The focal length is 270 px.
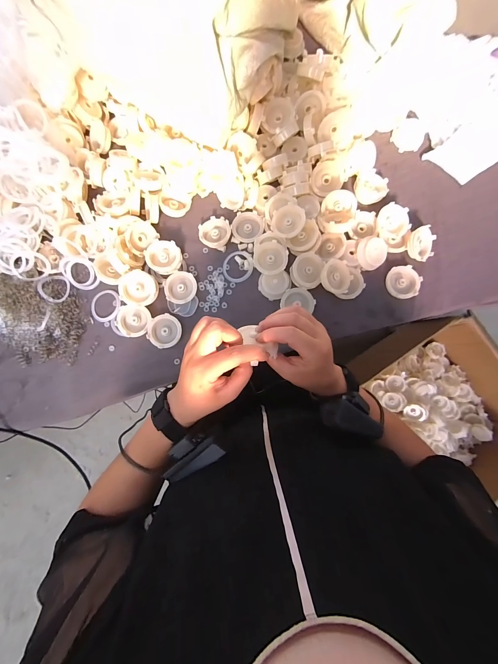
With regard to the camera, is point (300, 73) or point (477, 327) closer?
point (300, 73)

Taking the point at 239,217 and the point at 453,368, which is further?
the point at 453,368

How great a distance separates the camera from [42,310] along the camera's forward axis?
44.7cm

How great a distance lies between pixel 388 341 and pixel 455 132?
2.249ft

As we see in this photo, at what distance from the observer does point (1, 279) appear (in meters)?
0.45

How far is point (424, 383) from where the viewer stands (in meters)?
0.82

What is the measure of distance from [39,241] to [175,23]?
38.8cm

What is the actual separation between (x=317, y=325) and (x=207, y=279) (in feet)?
0.79

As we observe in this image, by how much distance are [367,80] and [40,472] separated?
5.367ft

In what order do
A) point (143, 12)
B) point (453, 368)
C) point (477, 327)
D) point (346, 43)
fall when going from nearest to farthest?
point (143, 12) < point (346, 43) < point (477, 327) < point (453, 368)

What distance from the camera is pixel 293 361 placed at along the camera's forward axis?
0.29 m

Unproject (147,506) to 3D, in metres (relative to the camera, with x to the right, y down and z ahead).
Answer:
(-0.112, 0.191, 0.292)

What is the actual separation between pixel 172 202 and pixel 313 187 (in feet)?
0.80

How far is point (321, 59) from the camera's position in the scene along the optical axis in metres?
0.43

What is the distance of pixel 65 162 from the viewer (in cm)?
43.7

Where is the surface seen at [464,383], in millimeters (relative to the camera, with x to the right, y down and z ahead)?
(702, 169, 867)

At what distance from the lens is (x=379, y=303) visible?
448mm

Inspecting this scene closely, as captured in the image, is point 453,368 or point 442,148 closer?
point 442,148

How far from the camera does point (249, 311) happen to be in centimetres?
45.8

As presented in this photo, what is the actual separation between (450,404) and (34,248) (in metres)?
1.12

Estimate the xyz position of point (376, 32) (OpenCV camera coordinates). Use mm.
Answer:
(211, -497, 441)

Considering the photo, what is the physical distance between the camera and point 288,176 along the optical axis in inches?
17.50

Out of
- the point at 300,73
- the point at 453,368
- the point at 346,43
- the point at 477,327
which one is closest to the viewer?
the point at 300,73
